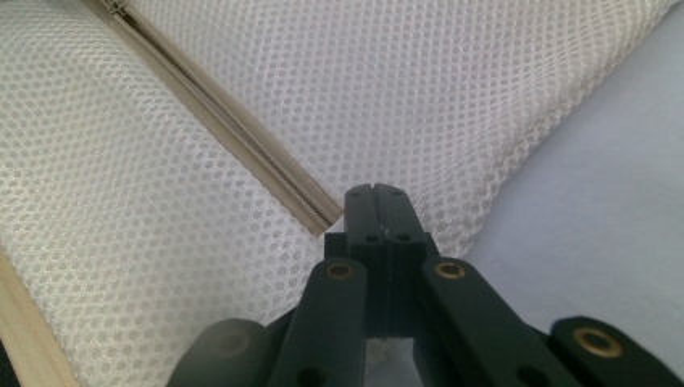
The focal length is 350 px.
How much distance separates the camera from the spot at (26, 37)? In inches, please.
Approximately 5.7 in.

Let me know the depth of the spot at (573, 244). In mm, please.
Depth: 106 mm.

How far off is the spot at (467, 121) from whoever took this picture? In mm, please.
Estimated at 112 mm.

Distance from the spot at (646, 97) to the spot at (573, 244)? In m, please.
Somewhere around 0.072 m.

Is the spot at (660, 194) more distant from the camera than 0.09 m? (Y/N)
Y

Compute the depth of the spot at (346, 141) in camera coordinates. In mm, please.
The camera is 113 mm from the spot at (346, 141).

